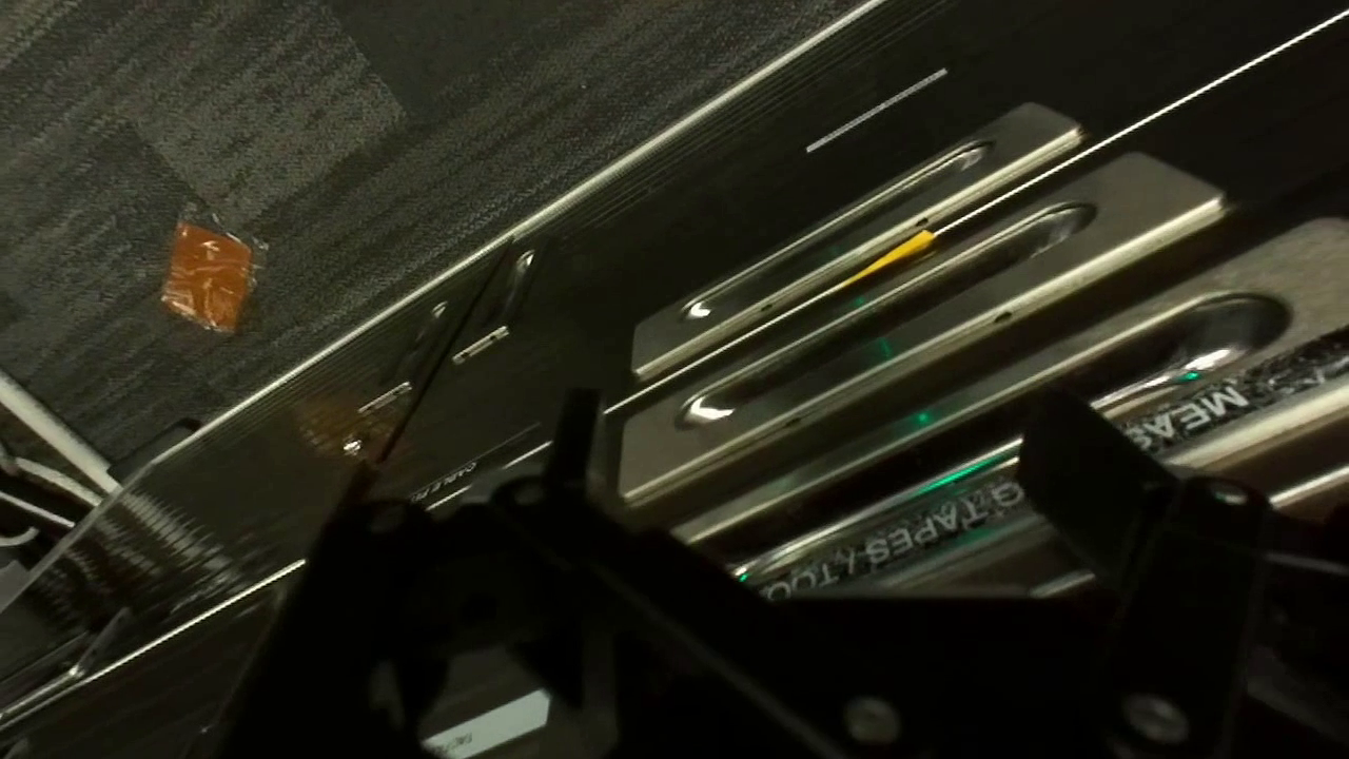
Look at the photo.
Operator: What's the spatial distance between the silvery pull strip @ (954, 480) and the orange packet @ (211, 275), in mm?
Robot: approx. 1171 mm
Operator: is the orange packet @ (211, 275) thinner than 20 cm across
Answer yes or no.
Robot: yes
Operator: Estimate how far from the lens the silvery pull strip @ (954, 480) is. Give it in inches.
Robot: approx. 7 in
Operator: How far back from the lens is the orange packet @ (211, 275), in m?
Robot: approx. 1.09 m
